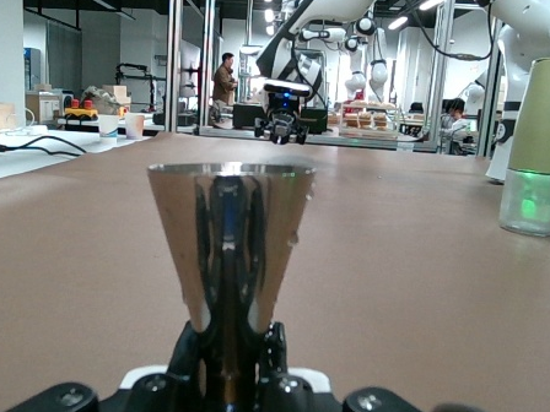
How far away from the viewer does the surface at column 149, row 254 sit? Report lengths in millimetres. 456
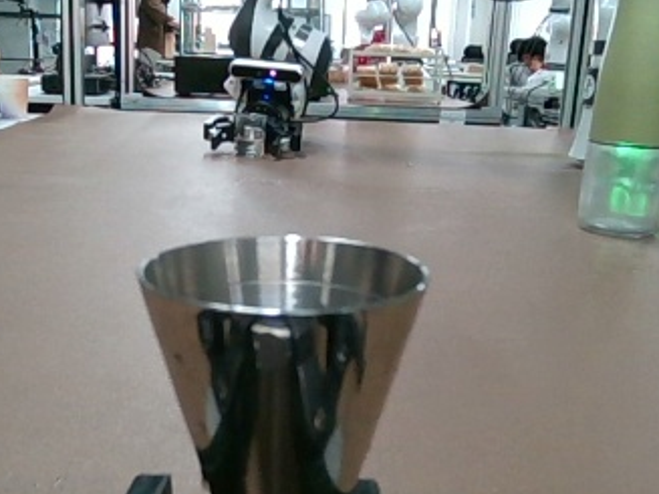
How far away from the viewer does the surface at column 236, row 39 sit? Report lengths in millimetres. 1254
